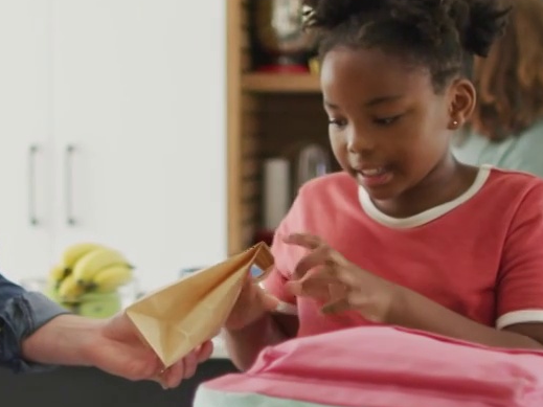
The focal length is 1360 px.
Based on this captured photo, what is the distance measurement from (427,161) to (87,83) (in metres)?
2.38

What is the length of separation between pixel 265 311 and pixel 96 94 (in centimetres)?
238

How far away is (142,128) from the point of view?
3.76 meters

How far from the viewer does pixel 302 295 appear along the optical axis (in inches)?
53.4

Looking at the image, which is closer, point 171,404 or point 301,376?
point 301,376

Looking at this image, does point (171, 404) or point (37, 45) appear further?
point (37, 45)

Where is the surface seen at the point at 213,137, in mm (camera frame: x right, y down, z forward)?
(-158, -181, 3737)

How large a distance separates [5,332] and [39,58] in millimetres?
2259

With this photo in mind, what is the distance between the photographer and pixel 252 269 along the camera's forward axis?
1.52m

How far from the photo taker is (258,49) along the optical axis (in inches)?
155

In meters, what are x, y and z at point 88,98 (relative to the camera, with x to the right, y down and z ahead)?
(-0.51, -0.29, 3.78)

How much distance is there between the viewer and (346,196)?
1631 mm

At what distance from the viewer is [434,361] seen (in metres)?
1.06

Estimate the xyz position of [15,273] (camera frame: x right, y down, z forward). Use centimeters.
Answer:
(-73, 20, 385)

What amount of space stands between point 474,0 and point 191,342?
536 millimetres

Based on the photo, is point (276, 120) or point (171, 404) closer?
point (171, 404)

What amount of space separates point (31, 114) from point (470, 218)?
2464 mm

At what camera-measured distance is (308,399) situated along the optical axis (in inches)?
41.5

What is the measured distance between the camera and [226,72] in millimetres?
3734

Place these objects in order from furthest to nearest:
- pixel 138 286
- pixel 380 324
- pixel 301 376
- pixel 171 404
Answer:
pixel 138 286
pixel 171 404
pixel 380 324
pixel 301 376

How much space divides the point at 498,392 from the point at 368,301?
358 mm

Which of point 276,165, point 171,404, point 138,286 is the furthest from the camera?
point 276,165

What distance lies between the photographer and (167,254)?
3753 mm
